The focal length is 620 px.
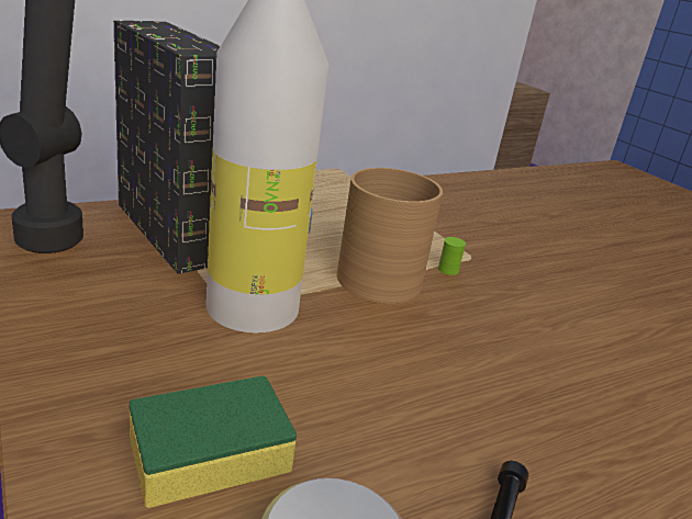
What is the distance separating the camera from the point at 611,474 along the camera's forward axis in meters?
0.465

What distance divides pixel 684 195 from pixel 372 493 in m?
0.923

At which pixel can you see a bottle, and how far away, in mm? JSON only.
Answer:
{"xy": [265, 151], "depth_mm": 473}

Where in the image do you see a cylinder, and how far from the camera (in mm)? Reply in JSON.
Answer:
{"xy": [451, 256], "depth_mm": 690}

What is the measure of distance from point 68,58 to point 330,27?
670 mm

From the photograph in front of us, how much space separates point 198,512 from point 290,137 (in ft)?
0.885

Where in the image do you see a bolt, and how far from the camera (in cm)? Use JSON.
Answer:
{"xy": [505, 504], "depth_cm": 40.5}

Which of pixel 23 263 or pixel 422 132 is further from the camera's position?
pixel 422 132

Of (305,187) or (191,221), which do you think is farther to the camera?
(191,221)

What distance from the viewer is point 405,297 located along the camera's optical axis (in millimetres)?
633

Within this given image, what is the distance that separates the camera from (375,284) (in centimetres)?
61.9

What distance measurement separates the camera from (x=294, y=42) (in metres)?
0.448

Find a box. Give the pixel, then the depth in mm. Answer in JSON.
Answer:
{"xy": [166, 136], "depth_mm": 578}

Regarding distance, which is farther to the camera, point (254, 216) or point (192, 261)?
point (192, 261)

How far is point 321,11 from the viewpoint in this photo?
3.647ft

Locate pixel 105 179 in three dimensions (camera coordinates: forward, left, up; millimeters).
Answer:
(1060, 420, 140)

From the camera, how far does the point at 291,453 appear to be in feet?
1.344

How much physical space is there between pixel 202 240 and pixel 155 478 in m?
0.294

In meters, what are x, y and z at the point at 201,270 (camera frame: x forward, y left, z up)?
(0.634, 0.149, -0.011)

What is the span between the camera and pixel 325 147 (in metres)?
1.255

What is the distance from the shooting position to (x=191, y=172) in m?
0.576
